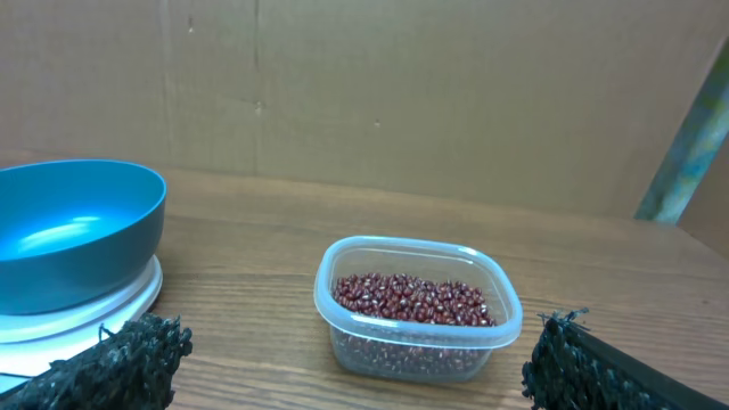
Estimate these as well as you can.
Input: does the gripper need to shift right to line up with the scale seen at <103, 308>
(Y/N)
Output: N
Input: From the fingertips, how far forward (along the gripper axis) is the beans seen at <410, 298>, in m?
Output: 0.175 meters
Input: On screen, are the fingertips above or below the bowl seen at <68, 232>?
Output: below
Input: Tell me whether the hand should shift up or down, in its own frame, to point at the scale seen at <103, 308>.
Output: down
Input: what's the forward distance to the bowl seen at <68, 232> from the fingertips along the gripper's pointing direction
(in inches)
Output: 9.2 inches
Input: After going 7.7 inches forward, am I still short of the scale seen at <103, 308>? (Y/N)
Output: N
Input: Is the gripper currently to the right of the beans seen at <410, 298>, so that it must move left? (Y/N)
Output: N
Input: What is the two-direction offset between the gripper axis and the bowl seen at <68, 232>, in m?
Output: left by 0.282 meters, down by 0.101 meters
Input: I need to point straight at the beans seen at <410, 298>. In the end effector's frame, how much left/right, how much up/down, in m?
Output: right by 0.040 meters, down by 0.129 meters
